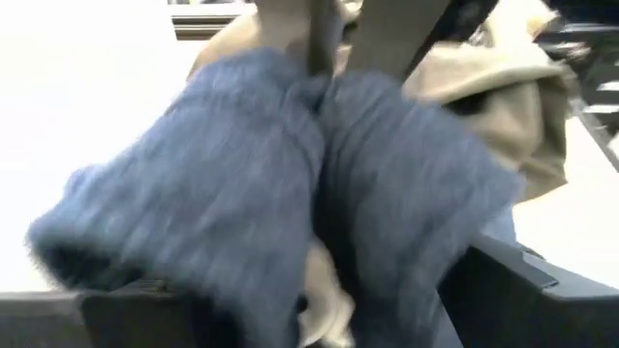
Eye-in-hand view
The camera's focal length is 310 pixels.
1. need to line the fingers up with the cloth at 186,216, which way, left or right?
Left.
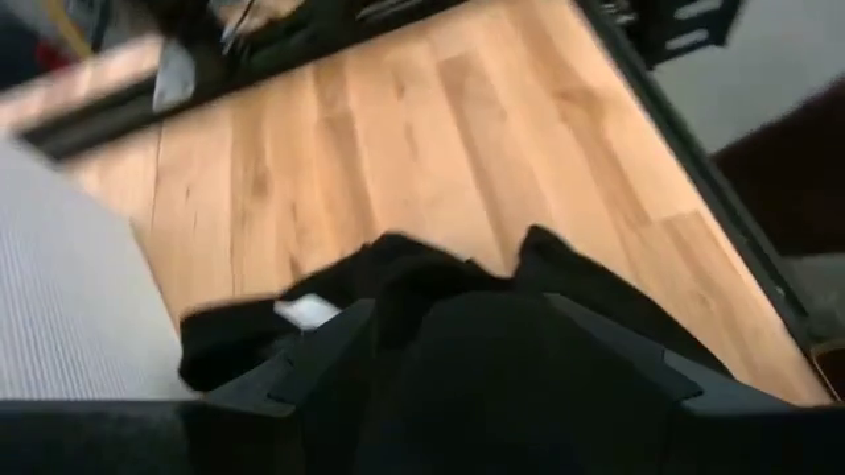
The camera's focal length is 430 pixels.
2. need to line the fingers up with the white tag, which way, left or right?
Left.
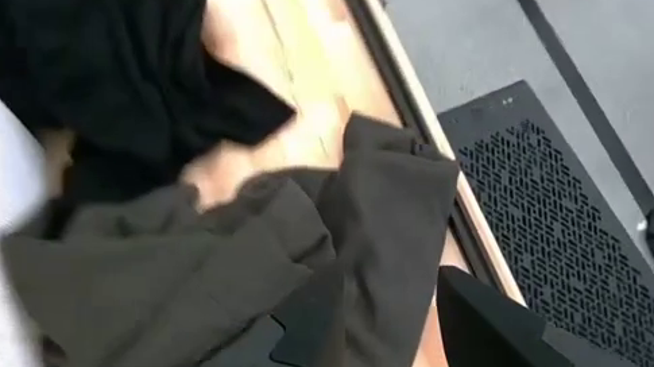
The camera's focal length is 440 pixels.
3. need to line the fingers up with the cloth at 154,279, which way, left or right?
Left.
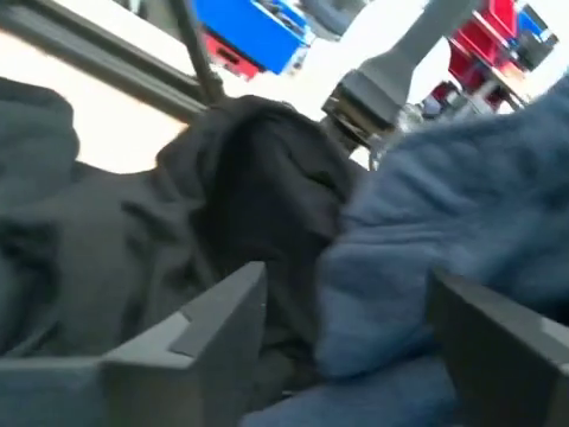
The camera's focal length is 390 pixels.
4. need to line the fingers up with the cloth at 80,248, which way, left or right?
Left.
